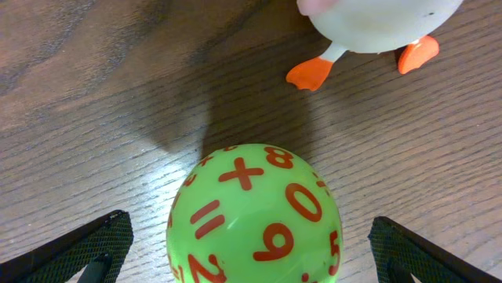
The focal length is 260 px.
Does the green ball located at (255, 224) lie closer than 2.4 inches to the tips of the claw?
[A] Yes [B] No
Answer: A
